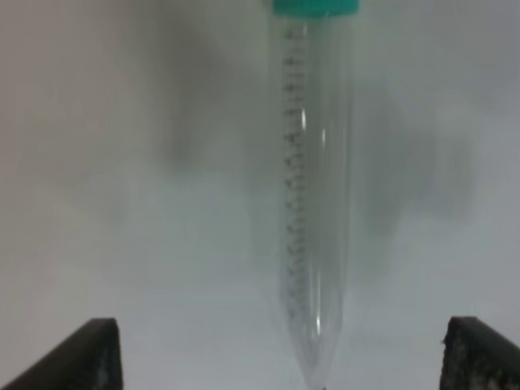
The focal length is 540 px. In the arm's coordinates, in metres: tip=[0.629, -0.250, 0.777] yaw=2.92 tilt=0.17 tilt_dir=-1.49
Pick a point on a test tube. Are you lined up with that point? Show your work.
Test tube: at (314, 180)
Going straight down, the gripper lands at: (283, 285)
Error right in the image ≈ 0.009 m
Error up in the image ≈ 0.033 m
Image right, in the arm's axes = (cos(yaw), sin(yaw)) = (cos(2.92), sin(2.92)) = (-0.976, 0.220)
Image up, in the arm's axes = (-sin(yaw), cos(yaw)) = (-0.220, -0.976)
Move = error right × image right + error up × image up = 0.009 × (-0.976, 0.220) + 0.033 × (-0.220, -0.976) = (-0.016, -0.030) m
Goal = tip + move = (0.629, -0.250) + (-0.016, -0.030) = (0.613, -0.280) m
Length of the move = √((-0.016)² + (-0.030)²) = 0.034 m
Lined up (within 0.02 m)? 0.034 ≥ 0.02, so no
